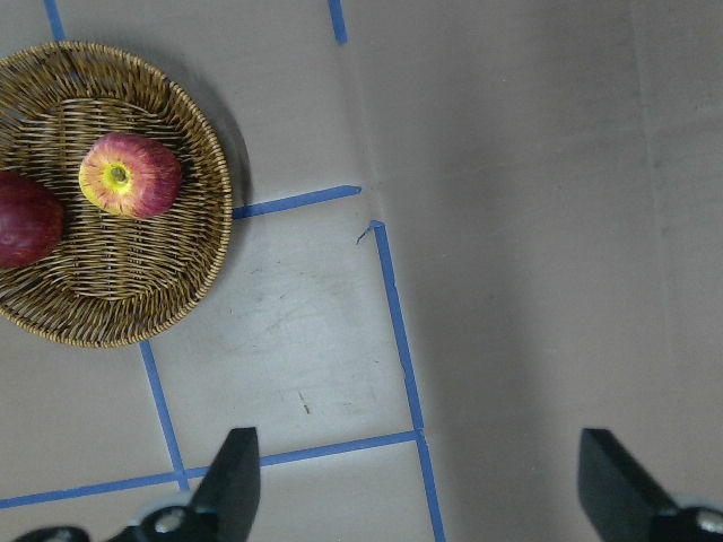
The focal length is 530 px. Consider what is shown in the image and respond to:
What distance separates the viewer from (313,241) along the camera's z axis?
1.549ft

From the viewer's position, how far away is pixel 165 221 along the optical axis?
0.47m

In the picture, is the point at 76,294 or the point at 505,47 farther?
the point at 76,294

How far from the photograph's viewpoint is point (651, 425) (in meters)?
0.49

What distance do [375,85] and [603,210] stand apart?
224 mm

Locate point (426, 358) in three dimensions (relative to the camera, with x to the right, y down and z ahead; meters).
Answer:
(0.051, 0.082, 0.490)

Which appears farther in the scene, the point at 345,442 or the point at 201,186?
the point at 345,442

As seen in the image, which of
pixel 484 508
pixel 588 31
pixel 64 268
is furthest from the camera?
pixel 484 508

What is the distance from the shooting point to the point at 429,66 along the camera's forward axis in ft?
1.44

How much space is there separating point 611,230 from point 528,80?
148mm

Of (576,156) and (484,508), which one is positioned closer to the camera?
(576,156)

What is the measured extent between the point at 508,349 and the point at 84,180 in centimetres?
38.5

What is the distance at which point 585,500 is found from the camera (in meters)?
0.14

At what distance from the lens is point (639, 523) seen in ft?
0.37

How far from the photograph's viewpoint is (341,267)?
1.562 feet

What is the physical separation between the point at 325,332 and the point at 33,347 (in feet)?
0.92

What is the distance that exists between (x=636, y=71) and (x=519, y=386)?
0.952 feet

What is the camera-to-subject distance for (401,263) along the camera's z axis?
18.64 inches

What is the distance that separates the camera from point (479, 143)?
450 millimetres

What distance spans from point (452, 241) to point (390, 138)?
0.10 meters

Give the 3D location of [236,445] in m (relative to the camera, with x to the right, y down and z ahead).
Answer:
(-0.032, 0.042, 0.126)

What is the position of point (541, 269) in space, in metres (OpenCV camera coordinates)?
(0.151, -0.001, 0.469)

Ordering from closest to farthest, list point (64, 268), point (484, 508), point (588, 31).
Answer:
point (588, 31), point (64, 268), point (484, 508)
